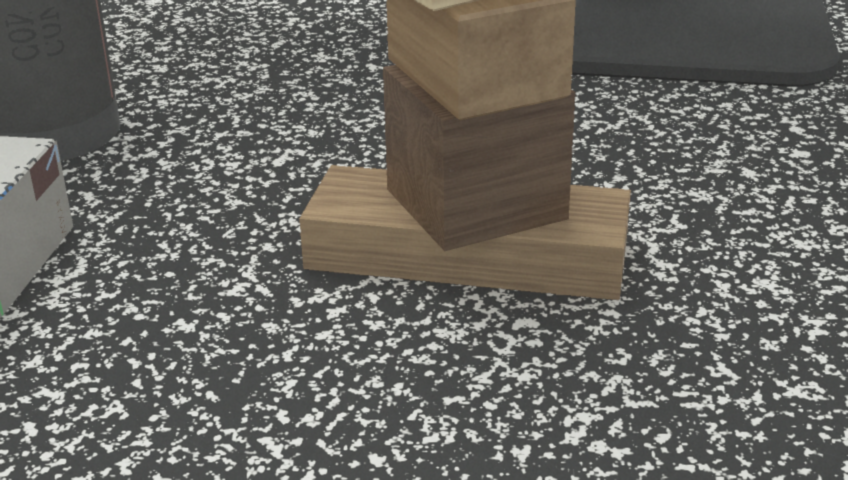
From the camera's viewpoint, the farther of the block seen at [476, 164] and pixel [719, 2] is pixel [719, 2].
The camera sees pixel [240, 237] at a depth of 0.45 meters.
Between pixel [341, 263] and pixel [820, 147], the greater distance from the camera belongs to pixel [820, 147].
